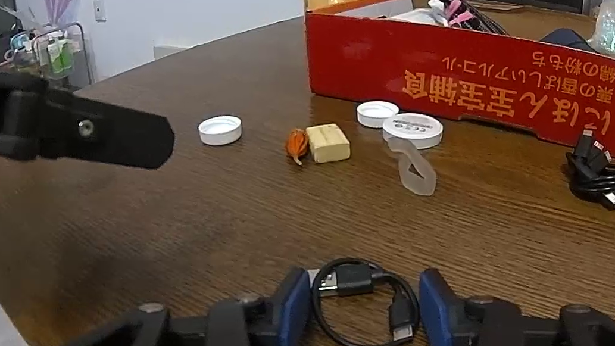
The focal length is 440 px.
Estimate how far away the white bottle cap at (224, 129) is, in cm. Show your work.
Actual span ≈ 3.0 cm
Endpoints: (199, 134), (242, 126)
Apparent span = √((242 − 199)² + (134 − 126)²) = 44 px
Depth = focal length × actual span / apparent span = 440 × 3.0 / 44 = 30.0 cm
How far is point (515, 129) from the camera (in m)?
0.31
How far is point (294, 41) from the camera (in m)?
0.56
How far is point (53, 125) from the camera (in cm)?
8.8
